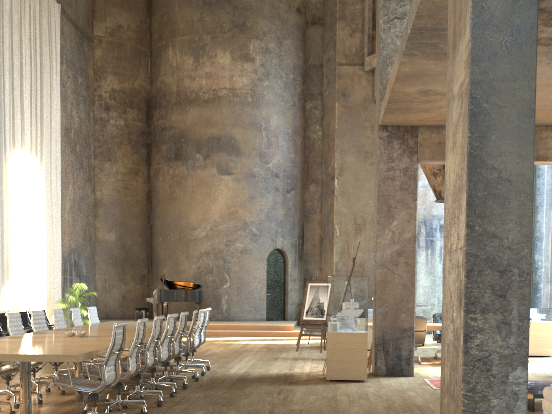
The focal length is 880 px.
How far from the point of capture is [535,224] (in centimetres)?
2802

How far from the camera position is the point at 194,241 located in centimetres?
2741

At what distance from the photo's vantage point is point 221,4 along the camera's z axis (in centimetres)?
2790

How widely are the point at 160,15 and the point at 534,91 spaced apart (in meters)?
24.1

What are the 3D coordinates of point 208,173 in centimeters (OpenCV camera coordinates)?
(-205, -98, 2747)

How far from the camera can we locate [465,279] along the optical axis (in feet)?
19.3

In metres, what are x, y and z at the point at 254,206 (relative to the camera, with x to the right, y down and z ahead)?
(-0.66, 0.01, 27.49)

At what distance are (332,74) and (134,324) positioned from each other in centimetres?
1656

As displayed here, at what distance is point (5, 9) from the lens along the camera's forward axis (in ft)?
66.4

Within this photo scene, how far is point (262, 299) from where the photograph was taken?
2733cm

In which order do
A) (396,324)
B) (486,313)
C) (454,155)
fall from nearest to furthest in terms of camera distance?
(486,313) → (454,155) → (396,324)

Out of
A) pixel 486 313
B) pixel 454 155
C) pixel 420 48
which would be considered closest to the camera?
pixel 486 313

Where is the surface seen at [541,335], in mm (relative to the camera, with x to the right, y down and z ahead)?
(5432, 2599, 17642)

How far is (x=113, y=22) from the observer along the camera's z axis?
93.9 feet

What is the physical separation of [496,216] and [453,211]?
0.63m

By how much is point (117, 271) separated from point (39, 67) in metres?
7.76

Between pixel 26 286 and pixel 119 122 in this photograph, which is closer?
pixel 26 286

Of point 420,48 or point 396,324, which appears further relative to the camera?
point 396,324

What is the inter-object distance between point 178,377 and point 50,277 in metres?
11.9

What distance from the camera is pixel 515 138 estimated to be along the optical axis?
595 cm

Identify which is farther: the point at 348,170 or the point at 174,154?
the point at 174,154

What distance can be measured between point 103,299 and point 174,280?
2.30 meters

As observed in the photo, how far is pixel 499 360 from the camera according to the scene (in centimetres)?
581
